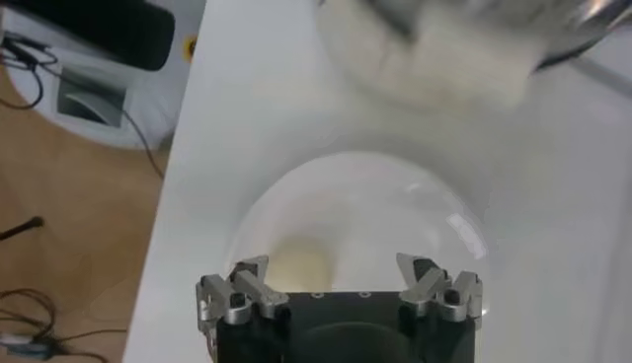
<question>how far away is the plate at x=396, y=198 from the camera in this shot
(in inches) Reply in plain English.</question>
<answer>Seen from the camera, the plate at x=396, y=198 lies at a depth of 15.3 in.</answer>
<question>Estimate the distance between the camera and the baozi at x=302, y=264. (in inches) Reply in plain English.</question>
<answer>Measured from the camera, the baozi at x=302, y=264 is 15.1 in away.</answer>
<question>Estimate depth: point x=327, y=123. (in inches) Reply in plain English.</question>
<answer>Point x=327, y=123 has a depth from the camera of 15.4 in.</answer>
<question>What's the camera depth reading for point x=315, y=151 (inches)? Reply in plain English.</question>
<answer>Seen from the camera, point x=315, y=151 lies at a depth of 15.3 in.</answer>
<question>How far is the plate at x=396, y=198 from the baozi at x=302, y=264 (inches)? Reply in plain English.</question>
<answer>Measured point to point, the plate at x=396, y=198 and the baozi at x=302, y=264 are 5.3 in apart.</answer>
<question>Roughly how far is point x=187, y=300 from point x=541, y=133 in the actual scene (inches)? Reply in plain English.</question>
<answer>A straight line from point x=187, y=300 to point x=541, y=133 would be 18.7 in long.</answer>
